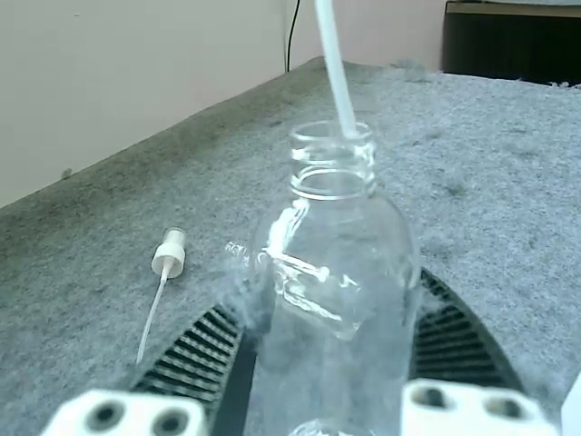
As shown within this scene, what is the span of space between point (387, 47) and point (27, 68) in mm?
723

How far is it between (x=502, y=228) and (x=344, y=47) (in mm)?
581

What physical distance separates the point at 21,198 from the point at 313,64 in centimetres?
48.9

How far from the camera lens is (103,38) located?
1.481ft

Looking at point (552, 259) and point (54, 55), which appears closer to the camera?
point (552, 259)

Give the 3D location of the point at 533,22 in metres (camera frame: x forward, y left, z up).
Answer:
(0.968, -0.575, 0.462)

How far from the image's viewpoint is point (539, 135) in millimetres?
424

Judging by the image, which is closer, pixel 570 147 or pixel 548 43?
pixel 570 147

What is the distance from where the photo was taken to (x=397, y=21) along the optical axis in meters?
0.899

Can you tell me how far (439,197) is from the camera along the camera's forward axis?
1.173 feet

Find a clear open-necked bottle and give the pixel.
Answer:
(331, 301)

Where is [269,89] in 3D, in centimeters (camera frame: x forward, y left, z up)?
(62.5, 3.2, 19.6)

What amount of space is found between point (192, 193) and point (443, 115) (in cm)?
30.7

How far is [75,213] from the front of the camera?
401mm

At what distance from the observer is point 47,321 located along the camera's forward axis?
29.0 centimetres

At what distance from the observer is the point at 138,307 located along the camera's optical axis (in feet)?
0.954

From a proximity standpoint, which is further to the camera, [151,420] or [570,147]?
[570,147]

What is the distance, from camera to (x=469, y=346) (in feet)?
0.305
